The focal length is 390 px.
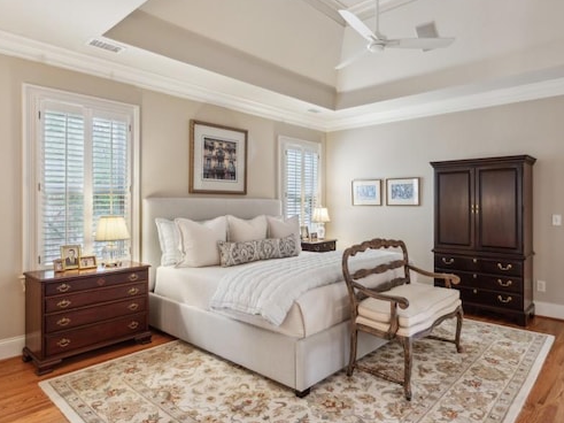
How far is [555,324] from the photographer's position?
4313mm

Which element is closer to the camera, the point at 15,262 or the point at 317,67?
the point at 15,262

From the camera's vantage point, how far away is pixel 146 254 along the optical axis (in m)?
4.38

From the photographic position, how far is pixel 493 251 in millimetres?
4503

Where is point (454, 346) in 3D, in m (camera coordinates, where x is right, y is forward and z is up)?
(1.67, 3.66, -1.31)

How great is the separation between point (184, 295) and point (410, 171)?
12.4ft

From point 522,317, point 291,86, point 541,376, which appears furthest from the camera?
point 291,86

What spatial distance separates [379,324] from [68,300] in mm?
2593

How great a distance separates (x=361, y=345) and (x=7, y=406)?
264 cm

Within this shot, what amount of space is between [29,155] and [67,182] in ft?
1.24

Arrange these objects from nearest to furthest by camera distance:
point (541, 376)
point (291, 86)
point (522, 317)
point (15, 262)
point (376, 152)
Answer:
point (541, 376), point (15, 262), point (522, 317), point (291, 86), point (376, 152)

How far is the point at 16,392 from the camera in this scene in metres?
2.94

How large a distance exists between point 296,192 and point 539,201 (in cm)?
340

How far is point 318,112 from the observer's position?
600 centimetres

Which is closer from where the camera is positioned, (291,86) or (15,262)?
(15,262)

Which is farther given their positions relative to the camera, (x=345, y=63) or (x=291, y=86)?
(x=291, y=86)

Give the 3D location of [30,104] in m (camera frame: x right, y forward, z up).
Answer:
(-2.28, 3.61, 0.98)

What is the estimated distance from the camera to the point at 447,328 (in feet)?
13.7

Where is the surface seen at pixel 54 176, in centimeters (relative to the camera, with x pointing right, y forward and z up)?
(-215, 375, 33)

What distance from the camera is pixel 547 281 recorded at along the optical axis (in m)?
4.60

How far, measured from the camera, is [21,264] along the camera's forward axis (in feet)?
11.9

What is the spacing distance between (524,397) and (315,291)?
1.69m

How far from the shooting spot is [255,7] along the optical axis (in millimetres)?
4056
